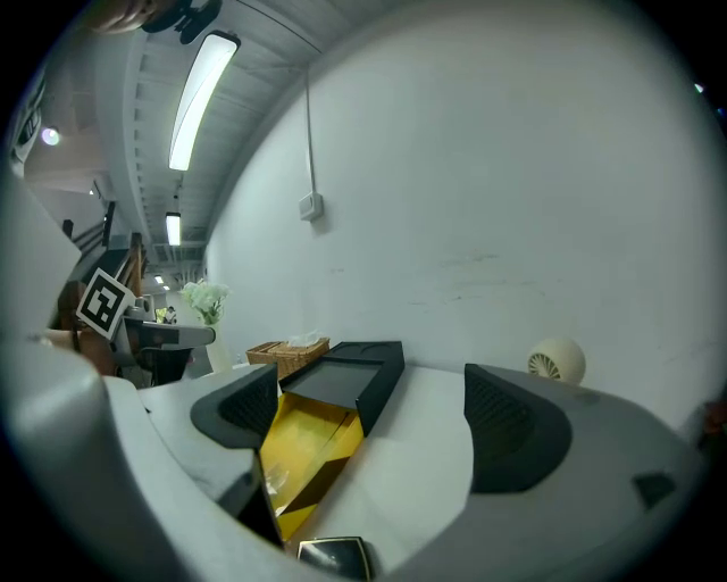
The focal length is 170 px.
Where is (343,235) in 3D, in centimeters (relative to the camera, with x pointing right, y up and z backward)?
(-7.6, 16.7, -56.5)

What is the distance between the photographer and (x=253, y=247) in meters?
1.041

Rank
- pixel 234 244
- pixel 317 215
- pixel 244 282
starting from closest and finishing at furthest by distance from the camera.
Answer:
1. pixel 317 215
2. pixel 244 282
3. pixel 234 244

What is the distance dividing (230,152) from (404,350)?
2.471 meters

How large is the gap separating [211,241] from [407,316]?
332.0 centimetres

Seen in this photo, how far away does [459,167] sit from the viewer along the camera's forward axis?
34.1 cm

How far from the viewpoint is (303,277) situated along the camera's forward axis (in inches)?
28.17

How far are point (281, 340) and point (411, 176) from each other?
3.281 ft

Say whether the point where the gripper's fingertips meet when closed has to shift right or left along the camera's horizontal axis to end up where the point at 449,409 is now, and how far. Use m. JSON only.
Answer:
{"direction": "right", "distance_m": 0.159}

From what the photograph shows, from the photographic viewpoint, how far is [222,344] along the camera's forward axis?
1.511ft

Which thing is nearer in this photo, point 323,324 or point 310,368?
point 310,368

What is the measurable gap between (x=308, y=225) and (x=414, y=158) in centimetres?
46.8

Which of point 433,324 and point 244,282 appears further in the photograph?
point 244,282

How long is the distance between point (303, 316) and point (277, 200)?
2.081 ft

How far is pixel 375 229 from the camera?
49.4cm

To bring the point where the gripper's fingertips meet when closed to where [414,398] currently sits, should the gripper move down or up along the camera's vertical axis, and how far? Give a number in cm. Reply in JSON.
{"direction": "down", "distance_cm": 18.4}

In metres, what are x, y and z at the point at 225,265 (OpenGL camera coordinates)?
(-1.586, 0.223, -1.617)

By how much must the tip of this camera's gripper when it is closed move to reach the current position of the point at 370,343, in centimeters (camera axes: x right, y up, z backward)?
(2.1, -12.0, -38.6)

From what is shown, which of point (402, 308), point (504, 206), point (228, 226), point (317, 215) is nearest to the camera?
point (504, 206)

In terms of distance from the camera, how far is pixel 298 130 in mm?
692

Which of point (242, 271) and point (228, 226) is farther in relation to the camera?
point (228, 226)

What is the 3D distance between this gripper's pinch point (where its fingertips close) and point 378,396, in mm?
249

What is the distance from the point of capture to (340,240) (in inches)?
22.69

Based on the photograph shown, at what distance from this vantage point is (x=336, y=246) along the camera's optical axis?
23.15 inches

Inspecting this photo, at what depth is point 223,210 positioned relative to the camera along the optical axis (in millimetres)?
1667

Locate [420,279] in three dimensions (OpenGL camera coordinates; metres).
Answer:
(0.141, 0.016, -0.431)

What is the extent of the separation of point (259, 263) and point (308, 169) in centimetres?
66.5
